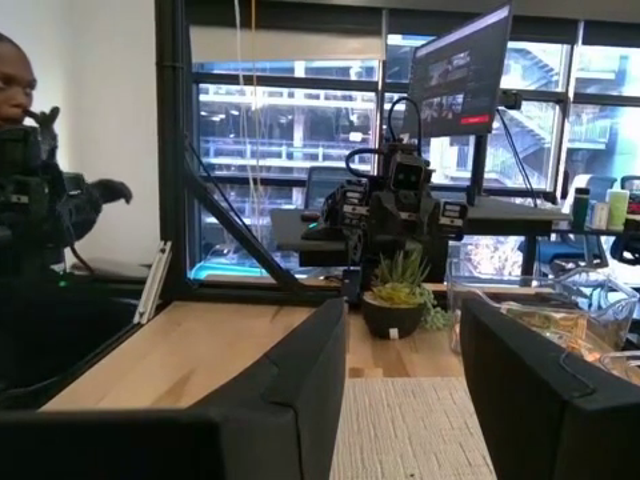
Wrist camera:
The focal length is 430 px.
Which object, pixel (314, 432) or pixel (228, 155), has more distance to the camera? Reply in plain English. -> Of pixel (314, 432) and pixel (228, 155), the one farther from the camera is pixel (228, 155).
Which object, pixel (335, 31) or pixel (135, 310), has more distance to the camera? Reply in plain English. -> Of pixel (335, 31) and pixel (135, 310), the one farther from the camera is pixel (335, 31).
Which object, pixel (551, 391) or pixel (216, 78), has more distance to the camera? Reply in plain English. -> Of pixel (551, 391) and pixel (216, 78), the one farther from the camera is pixel (216, 78).
From this vantage point, how far off is pixel (296, 386)? Reply in plain English. -> Pixel (296, 386) has a depth from the camera of 6.4 centimeters.
Estimate the real-world distance between pixel (228, 155) and pixel (314, 432). Reply in plain English. -> The straight-line distance between pixel (228, 155) and pixel (314, 432) is 341.1 centimeters.
